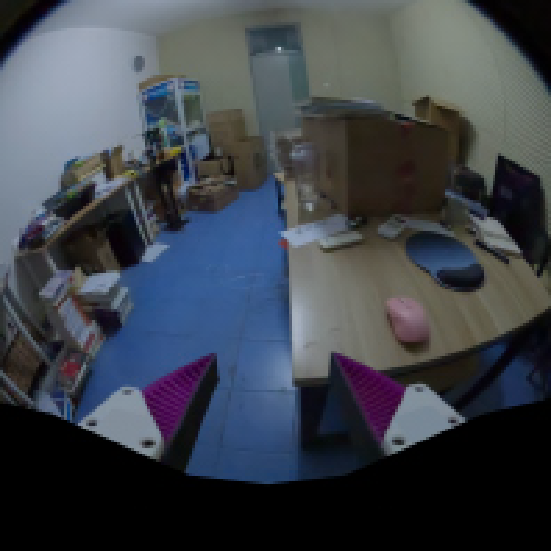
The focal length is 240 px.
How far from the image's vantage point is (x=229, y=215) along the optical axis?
8.536 feet

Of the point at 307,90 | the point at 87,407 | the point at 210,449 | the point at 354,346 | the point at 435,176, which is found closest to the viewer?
the point at 354,346

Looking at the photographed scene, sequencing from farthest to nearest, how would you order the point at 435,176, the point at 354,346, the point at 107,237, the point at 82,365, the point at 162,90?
the point at 162,90, the point at 107,237, the point at 82,365, the point at 435,176, the point at 354,346

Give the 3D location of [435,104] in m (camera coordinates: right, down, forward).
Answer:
(1.512, -1.546, 1.412)

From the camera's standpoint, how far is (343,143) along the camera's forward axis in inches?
23.01

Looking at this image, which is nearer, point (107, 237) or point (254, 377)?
point (254, 377)

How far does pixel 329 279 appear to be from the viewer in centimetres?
50.1

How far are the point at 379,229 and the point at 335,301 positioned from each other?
293 mm

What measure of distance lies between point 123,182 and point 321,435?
224.7 centimetres

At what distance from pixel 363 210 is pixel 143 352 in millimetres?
1354

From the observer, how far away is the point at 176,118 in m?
2.525

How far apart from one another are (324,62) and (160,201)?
313.5 centimetres

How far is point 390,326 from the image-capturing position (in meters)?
0.386

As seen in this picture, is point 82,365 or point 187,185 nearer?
point 82,365

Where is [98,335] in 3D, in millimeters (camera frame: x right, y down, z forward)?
(-1157, 413, 1254)

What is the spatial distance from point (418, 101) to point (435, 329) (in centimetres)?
250.3

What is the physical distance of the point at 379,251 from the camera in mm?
559

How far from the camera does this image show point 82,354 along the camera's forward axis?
1066 mm

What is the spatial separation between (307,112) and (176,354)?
4.271 ft

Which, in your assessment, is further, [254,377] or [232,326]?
[232,326]

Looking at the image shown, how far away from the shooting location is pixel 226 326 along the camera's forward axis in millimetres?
1382

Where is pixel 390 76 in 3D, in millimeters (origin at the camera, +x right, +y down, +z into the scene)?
(1873, -3086, 2474)

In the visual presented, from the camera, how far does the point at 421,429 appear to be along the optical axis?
67 millimetres
